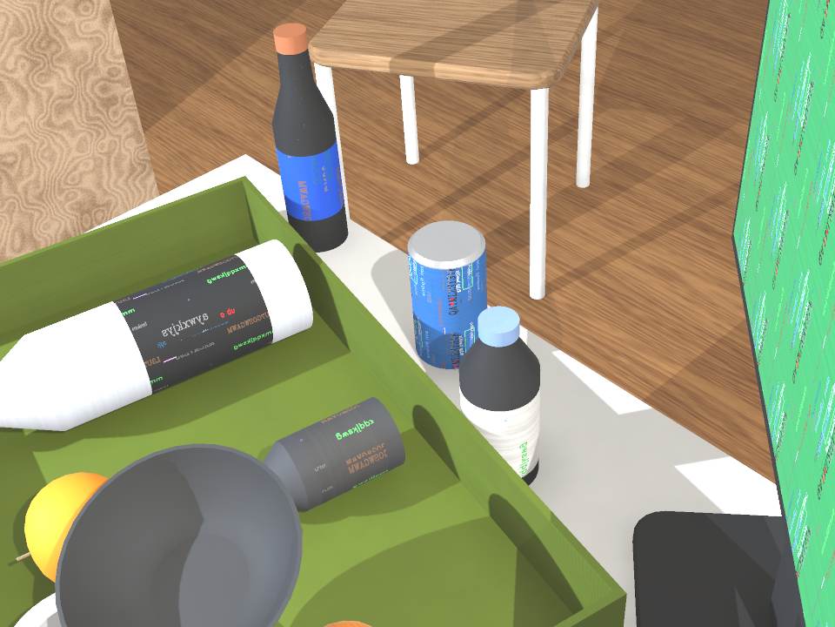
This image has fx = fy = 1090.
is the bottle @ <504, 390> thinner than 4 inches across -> yes
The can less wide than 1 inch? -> no
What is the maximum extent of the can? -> 5.2 inches
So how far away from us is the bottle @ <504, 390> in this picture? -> 31.0 inches
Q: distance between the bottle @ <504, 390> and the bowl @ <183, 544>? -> 9.8 inches
